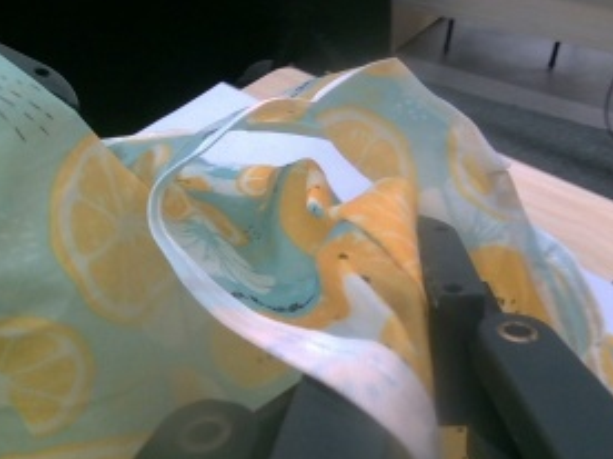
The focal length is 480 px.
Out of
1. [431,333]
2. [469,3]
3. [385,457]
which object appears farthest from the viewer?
[469,3]

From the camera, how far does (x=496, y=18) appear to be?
141.0cm

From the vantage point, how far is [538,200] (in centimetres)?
43.7

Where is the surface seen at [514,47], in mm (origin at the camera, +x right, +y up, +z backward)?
(825, 725, -1827)

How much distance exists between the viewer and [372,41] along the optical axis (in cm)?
140.7

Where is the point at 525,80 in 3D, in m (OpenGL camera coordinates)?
(0.794, 0.542, -1.667)

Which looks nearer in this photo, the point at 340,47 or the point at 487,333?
the point at 487,333

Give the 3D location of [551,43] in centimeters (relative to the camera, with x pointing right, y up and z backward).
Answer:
(95.9, 73.2, -178.0)

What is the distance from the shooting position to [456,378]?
7.5cm

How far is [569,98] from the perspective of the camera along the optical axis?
5.059ft

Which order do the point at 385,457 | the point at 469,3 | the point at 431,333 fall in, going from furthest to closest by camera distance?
the point at 469,3 > the point at 431,333 > the point at 385,457

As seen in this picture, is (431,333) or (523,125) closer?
(431,333)

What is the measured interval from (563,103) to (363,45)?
2.343 feet

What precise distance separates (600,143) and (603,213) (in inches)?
46.37

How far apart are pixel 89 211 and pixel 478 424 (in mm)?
77

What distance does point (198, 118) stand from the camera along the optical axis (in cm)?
61.7

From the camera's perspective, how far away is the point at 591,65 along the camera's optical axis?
163.5 centimetres

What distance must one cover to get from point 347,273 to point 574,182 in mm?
1438

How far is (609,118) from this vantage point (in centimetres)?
142.7

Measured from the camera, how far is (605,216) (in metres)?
0.41

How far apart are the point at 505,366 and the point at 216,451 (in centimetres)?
3.7

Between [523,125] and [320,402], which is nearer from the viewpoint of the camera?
[320,402]
